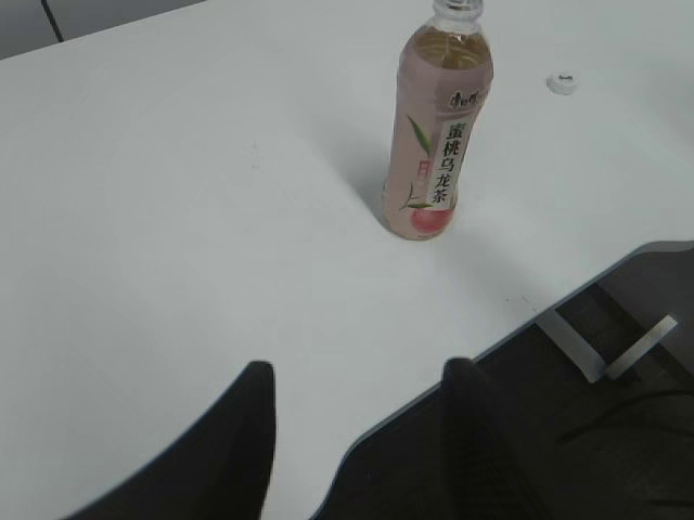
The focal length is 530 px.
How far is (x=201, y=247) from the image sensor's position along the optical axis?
1.344ft

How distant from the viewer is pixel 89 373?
34.7cm

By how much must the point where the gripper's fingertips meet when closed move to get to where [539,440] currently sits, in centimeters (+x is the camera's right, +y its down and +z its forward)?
(2.8, -0.4, -3.5)

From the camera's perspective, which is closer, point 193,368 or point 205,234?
point 193,368

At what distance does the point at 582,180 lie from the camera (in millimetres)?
462

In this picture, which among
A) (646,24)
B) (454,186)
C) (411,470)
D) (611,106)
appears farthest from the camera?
(411,470)

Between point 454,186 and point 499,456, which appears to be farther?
point 454,186

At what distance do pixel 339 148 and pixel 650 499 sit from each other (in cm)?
93.0

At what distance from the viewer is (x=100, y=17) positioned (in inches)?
24.75

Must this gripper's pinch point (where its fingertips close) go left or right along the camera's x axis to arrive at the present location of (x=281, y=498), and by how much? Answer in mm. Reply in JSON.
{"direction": "left", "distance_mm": 40}

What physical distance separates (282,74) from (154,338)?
305 millimetres

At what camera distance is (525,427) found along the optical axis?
8.8 centimetres

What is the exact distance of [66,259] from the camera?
40.0 centimetres

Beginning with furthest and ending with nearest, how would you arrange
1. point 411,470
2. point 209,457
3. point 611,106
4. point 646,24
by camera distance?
1. point 411,470
2. point 646,24
3. point 611,106
4. point 209,457

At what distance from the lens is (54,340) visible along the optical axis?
36.1 cm

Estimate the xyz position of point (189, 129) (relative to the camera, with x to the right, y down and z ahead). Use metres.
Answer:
(-0.145, -0.103, 0.491)

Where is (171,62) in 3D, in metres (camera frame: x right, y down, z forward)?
(-0.180, -0.185, 0.553)

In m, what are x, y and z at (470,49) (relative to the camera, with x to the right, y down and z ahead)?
(0.068, -0.106, 0.295)

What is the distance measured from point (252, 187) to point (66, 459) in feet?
0.768

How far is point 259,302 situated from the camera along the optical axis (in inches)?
15.00

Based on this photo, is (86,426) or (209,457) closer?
(209,457)

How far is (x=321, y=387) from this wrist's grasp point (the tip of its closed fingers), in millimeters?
233

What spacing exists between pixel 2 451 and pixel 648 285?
3.673 ft

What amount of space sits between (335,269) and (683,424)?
3.287 ft

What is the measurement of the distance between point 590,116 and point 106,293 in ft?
1.481

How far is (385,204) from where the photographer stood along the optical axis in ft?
1.337

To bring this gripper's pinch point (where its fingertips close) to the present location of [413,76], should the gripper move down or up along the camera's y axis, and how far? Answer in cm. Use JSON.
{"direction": "up", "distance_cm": 13.2}
